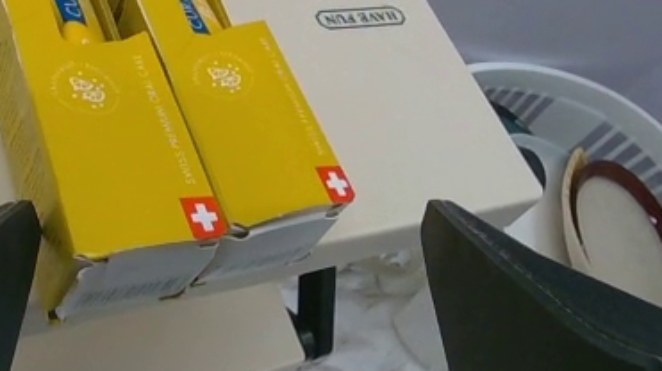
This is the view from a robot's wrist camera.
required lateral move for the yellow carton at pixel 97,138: Left
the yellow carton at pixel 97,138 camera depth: 155 millimetres
